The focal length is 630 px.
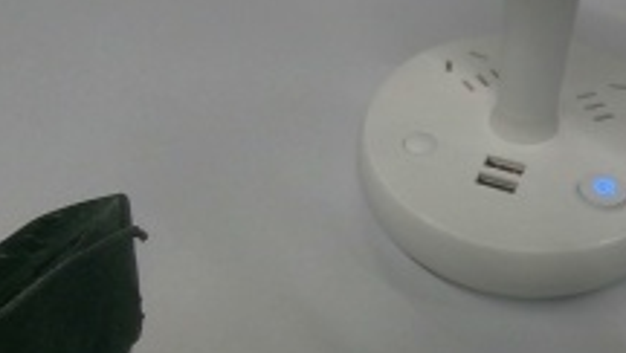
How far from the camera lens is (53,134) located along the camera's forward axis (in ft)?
0.955

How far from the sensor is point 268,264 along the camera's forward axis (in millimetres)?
226

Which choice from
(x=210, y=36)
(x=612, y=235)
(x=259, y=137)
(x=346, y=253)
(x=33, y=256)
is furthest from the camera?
(x=210, y=36)

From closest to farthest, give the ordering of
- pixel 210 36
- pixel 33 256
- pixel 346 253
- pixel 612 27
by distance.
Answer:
pixel 33 256 < pixel 346 253 < pixel 612 27 < pixel 210 36

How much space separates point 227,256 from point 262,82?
0.101m

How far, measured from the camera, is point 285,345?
0.203 m

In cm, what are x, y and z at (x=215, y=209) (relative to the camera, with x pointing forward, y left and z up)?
(24.8, 3.7, -1.3)

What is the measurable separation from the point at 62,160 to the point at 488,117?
0.178 metres

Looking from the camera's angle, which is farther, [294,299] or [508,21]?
[294,299]

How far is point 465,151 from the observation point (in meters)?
0.211

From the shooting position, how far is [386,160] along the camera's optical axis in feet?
0.697

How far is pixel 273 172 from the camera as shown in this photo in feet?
0.846

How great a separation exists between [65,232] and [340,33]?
0.258 metres

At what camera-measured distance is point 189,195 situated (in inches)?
10.05

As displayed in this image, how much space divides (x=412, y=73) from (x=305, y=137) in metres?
0.055

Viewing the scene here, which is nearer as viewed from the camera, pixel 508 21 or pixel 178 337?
pixel 508 21

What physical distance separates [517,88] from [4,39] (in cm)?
27.8

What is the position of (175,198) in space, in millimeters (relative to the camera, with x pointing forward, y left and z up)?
(255, 53, -9)

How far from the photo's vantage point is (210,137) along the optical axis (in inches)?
10.93

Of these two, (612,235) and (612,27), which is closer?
(612,235)

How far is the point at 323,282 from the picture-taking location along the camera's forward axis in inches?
8.57

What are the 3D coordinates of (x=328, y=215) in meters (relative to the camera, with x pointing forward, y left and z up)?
(0.239, -0.007, -0.015)

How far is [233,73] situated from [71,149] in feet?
0.262
